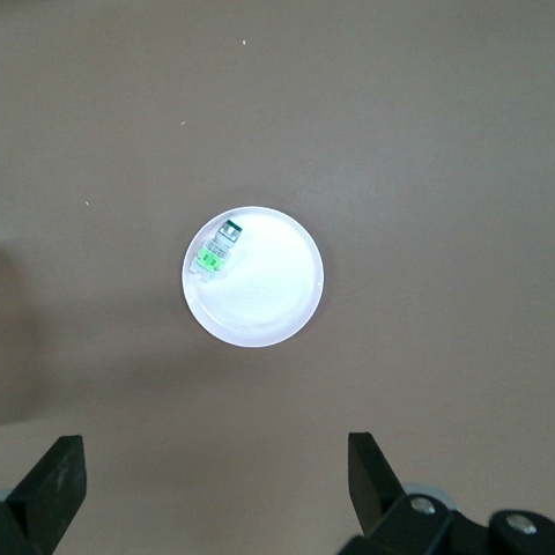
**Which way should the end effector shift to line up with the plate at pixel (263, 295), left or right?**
Relative to the end effector, the plate at pixel (263, 295) falls on the right.

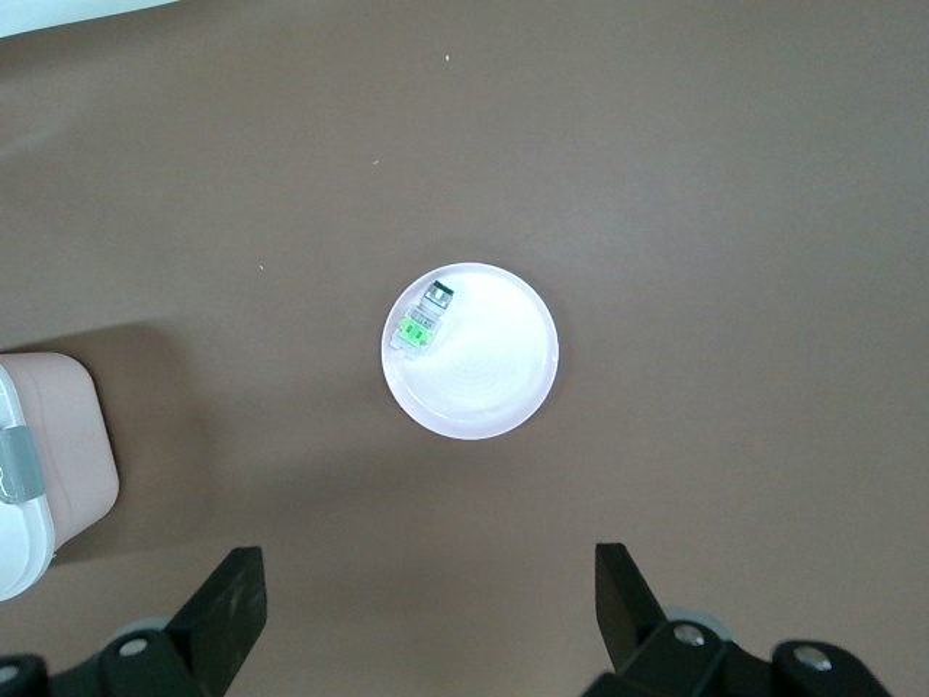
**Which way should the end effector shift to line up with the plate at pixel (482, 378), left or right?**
Relative to the end effector, the plate at pixel (482, 378) falls on the right.

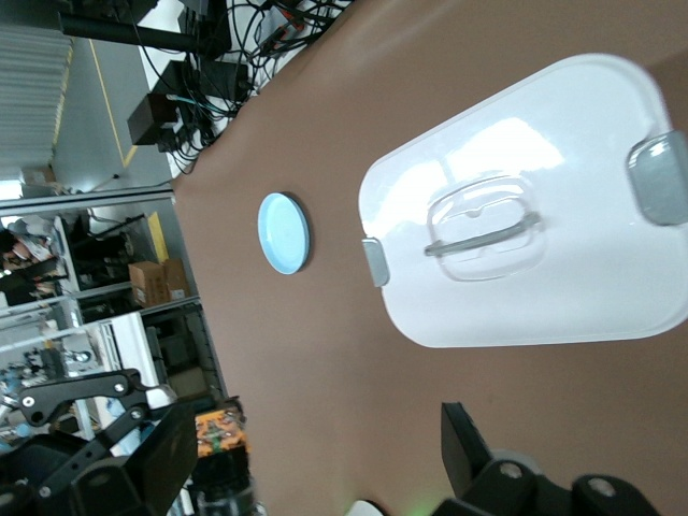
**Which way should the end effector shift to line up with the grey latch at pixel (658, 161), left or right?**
Relative to the end effector, the grey latch at pixel (658, 161) falls on the right.

